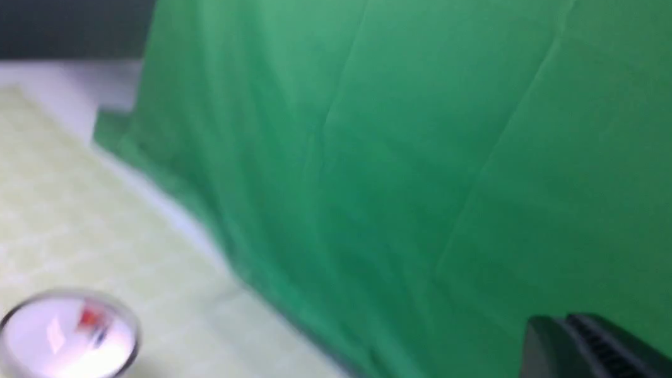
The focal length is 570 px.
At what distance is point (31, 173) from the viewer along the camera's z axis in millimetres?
693

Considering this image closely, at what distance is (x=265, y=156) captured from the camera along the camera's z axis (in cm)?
64.5

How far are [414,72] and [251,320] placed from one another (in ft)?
1.034

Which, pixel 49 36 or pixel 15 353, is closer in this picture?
pixel 15 353

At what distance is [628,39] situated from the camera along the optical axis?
39.3cm

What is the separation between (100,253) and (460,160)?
399 millimetres

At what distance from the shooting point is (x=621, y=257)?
0.414 meters

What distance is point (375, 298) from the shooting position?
58.0cm

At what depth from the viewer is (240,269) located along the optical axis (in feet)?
2.209

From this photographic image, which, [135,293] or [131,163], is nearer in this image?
[135,293]

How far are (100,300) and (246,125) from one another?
243 millimetres

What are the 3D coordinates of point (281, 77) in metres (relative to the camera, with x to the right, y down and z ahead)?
(-0.058, -0.117, 0.609)

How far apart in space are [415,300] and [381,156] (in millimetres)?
142

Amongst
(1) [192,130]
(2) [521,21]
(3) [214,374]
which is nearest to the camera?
(2) [521,21]

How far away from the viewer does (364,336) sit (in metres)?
0.597

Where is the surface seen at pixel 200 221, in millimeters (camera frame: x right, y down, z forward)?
(-169, 41, 718)

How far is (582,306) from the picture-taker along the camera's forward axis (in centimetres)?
43.9

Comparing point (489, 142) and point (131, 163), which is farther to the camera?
point (131, 163)

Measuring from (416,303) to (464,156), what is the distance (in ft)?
0.500

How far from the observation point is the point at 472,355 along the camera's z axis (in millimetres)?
515

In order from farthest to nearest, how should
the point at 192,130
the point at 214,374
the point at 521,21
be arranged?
the point at 192,130
the point at 214,374
the point at 521,21

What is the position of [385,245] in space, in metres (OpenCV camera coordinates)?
(0.049, 0.056, 0.557)

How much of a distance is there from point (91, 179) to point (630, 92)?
607 mm
